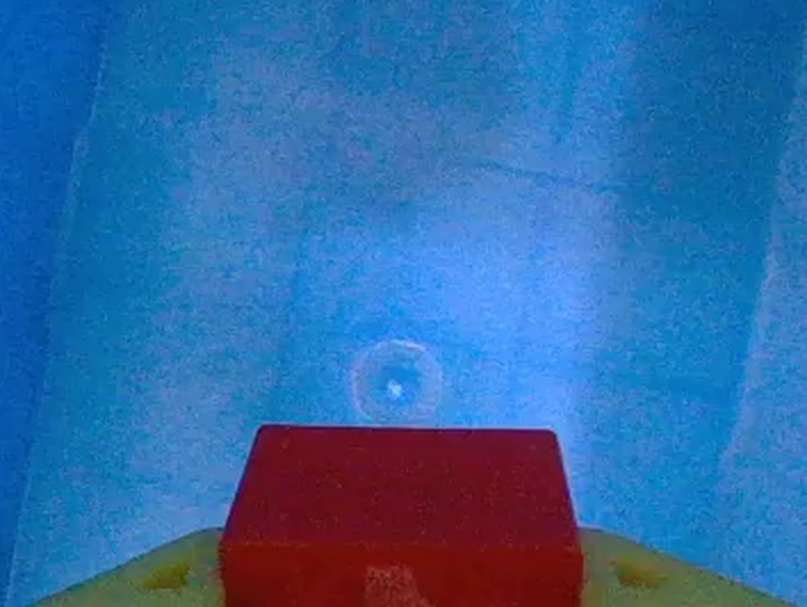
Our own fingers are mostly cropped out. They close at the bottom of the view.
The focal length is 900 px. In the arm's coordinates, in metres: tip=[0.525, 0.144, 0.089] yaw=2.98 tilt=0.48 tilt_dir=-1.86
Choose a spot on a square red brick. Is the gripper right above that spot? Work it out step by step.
Square red brick: at (395, 551)
Going straight down, the gripper lands at: (406, 582)
Error right in the image ≈ -0.002 m
Error up in the image ≈ 0.010 m
Image right, in the arm's axes = (cos(yaw), sin(yaw)) = (cos(2.98), sin(2.98)) = (-0.987, 0.161)
Image up, in the arm's axes = (-sin(yaw), cos(yaw)) = (-0.161, -0.987)
Move = error right * image right + error up * image up = -0.002 * (-0.987, 0.161) + 0.010 * (-0.161, -0.987) = (0.000, -0.010) m
Goal = tip + move = (0.525, 0.144) + (0.000, -0.010) = (0.525, 0.134) m
Distance to move = sqrt(0.000^2 + (-0.010)^2) = 0.010 m
Lined up (within 0.02 m)? 0.010 < 0.02, so yes
